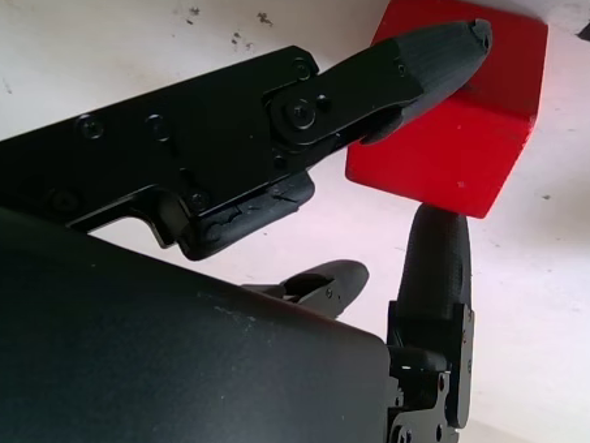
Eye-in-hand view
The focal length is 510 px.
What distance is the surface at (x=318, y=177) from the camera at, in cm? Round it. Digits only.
28
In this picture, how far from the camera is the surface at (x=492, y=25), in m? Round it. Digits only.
0.15
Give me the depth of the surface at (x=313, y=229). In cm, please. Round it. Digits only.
33
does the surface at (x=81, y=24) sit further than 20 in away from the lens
no
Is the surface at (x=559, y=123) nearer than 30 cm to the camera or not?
yes
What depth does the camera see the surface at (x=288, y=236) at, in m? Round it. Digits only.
0.36
